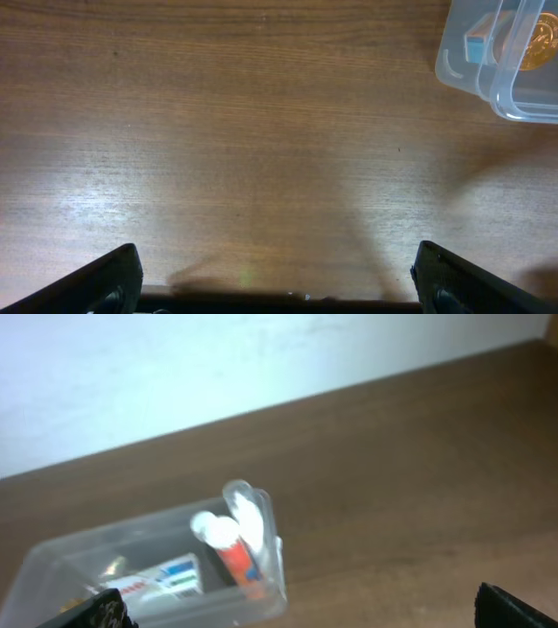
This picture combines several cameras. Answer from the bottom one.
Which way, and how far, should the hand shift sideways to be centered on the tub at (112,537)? Left: 23.0 centimeters
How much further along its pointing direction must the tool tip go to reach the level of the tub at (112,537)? About 29.9 centimeters
